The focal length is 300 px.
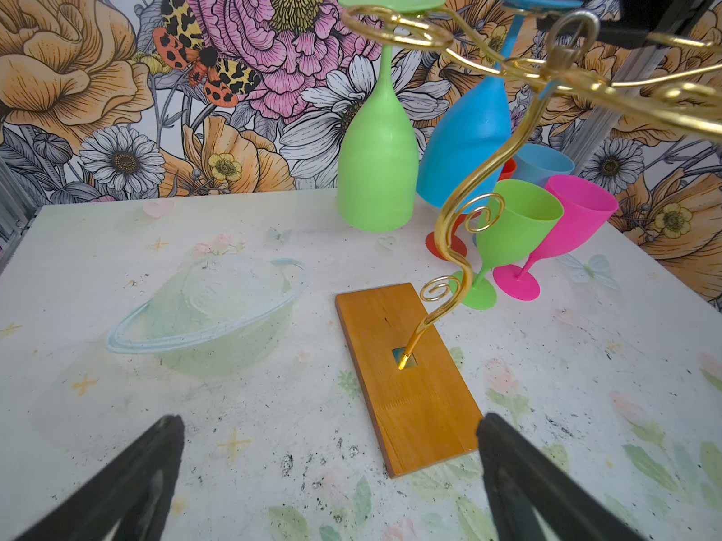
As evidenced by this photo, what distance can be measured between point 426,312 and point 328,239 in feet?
0.68

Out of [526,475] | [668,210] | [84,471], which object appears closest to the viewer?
[526,475]

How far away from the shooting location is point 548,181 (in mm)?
444

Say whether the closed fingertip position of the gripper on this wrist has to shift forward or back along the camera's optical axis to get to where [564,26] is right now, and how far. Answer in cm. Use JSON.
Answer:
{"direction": "forward", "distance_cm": 7.0}

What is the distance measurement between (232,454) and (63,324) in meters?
0.28

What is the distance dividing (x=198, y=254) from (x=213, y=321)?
0.13m

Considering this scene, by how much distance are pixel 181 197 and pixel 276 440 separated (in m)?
0.45

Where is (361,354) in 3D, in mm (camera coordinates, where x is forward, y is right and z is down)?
(381, -2, 96)

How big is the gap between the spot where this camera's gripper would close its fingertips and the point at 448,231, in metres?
0.19

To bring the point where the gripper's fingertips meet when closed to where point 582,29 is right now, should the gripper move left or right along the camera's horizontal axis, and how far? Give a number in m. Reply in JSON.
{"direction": "right", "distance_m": 0.123}

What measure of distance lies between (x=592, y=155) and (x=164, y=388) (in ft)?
3.27

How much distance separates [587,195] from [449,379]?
1.033 feet

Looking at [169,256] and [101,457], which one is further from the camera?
[169,256]

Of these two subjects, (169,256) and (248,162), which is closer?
(169,256)

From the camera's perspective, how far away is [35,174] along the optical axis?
0.46 metres

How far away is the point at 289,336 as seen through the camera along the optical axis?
403 mm

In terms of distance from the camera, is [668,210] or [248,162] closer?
[248,162]

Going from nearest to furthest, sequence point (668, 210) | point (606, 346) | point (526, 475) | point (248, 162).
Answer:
point (526, 475) → point (606, 346) → point (248, 162) → point (668, 210)

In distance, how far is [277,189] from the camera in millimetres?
630

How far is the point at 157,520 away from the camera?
3.03 inches

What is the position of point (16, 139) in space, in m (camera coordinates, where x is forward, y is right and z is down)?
(0.422, -0.543, -0.192)

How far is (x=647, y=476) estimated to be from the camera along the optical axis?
0.38m

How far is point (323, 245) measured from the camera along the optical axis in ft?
1.72

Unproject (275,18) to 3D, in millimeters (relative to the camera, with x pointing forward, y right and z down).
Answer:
(434, -129, -353)

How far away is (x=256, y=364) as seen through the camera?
0.37m

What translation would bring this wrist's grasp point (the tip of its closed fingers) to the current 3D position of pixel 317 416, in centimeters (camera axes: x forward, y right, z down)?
(25.1, -4.1, 10.6)

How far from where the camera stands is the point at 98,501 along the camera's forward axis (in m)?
0.06
